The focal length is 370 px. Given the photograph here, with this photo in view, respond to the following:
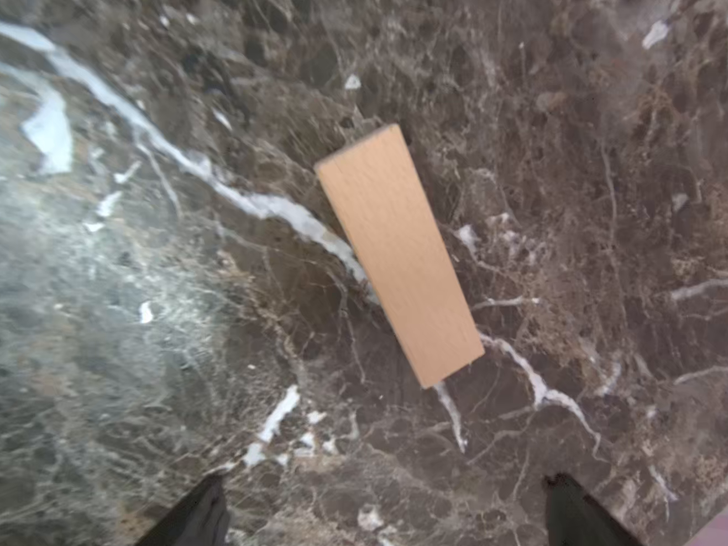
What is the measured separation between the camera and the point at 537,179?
14.6 cm

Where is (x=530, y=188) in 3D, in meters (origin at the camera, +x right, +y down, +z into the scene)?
(0.067, -0.031, 0.146)

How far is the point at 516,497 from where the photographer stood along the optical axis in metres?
0.196

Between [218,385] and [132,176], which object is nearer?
[132,176]

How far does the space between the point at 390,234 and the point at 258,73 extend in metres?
0.061

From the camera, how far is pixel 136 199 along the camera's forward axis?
0.399 ft

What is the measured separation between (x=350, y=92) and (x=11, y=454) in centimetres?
16.7

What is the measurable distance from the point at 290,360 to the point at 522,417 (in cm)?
11.9

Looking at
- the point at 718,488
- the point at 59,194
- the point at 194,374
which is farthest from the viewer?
the point at 718,488

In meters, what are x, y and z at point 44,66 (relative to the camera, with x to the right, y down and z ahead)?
(-0.087, -0.052, 0.108)

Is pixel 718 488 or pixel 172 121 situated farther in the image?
pixel 718 488

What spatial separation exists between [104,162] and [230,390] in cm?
8.3

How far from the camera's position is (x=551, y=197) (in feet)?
0.489

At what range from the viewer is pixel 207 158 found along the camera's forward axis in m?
0.122

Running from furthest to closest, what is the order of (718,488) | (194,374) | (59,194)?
(718,488) → (194,374) → (59,194)

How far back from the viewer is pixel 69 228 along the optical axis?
0.120 m

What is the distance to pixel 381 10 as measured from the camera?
0.392ft

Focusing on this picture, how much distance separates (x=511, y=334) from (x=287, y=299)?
100 mm

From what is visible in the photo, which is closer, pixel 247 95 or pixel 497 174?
pixel 247 95

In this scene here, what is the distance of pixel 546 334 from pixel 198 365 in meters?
0.149

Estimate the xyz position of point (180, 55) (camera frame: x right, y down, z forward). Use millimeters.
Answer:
(-53, -59, 113)

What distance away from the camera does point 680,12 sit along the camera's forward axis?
0.452 ft

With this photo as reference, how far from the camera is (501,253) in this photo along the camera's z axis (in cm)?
15.2
